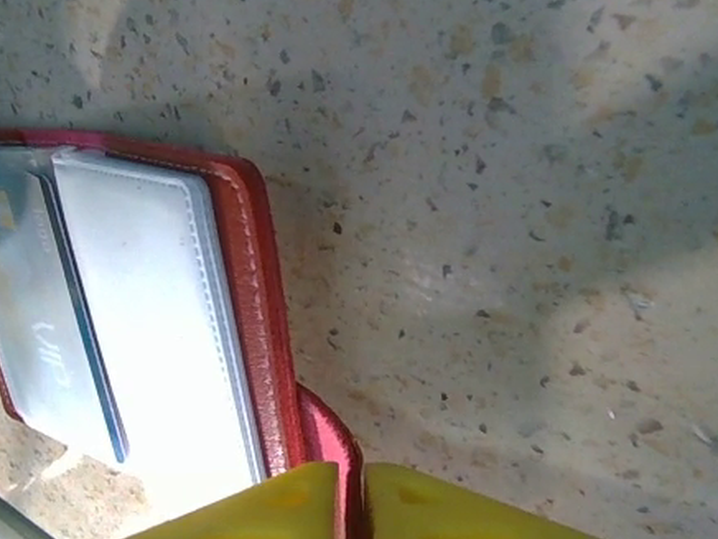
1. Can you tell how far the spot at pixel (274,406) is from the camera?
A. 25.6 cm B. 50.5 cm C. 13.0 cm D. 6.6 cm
C.
